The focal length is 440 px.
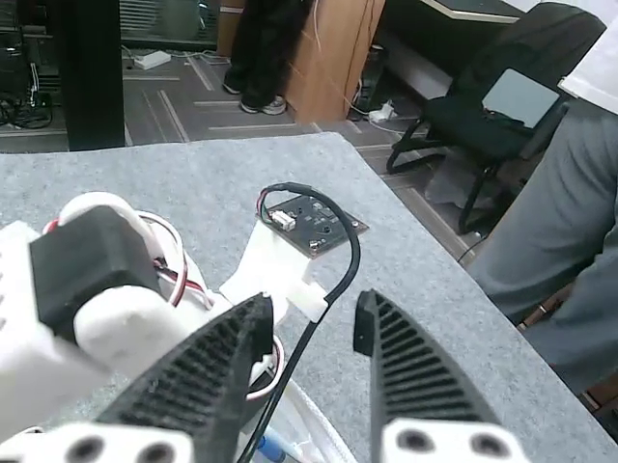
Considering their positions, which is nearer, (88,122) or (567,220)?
(567,220)

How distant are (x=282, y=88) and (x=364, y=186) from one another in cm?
146.6

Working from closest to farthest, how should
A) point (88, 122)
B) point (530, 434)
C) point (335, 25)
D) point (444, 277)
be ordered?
point (530, 434) → point (444, 277) → point (88, 122) → point (335, 25)

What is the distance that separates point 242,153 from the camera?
25.72 inches

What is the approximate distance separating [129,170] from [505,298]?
2.280ft

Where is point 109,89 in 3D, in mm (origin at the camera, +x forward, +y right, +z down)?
(1149, -506, -362)

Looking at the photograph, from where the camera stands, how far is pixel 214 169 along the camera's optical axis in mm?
614

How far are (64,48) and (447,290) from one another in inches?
40.28

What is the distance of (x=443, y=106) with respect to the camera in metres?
1.552

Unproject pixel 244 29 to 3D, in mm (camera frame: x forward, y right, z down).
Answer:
(1818, -242, -820)

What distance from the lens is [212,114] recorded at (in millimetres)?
1837

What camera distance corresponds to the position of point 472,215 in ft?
5.580

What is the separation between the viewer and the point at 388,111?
216.7cm

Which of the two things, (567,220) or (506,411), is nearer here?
(506,411)

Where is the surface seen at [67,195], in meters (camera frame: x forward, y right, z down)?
(0.516, -0.277, -0.038)

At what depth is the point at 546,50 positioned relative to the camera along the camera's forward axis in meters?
1.459

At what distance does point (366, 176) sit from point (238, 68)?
142.8cm

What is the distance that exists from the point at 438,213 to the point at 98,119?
121.4 centimetres

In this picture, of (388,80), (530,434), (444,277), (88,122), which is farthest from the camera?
(388,80)

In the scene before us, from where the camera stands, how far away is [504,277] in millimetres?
821

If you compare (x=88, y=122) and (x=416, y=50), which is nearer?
(x=88, y=122)

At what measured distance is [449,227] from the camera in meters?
1.652

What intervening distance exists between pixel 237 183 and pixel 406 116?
1.794 meters
